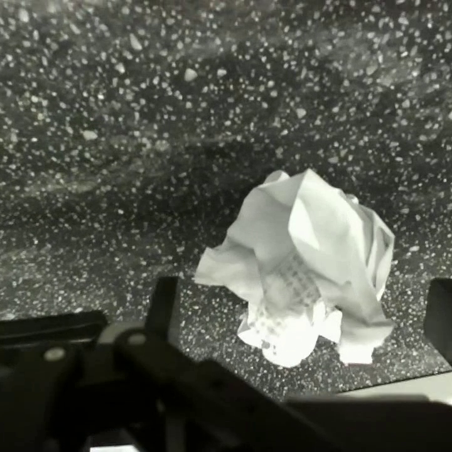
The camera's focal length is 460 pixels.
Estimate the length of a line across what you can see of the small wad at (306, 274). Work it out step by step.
Physical span: about 7.0 cm
Edges: (235, 220), (386, 336)
Span in pixels = sqrt((386 - 235)^2 + (336 - 220)^2) = 190 px
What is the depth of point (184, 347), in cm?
28.5
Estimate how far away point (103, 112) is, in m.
0.172
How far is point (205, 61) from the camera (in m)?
0.158
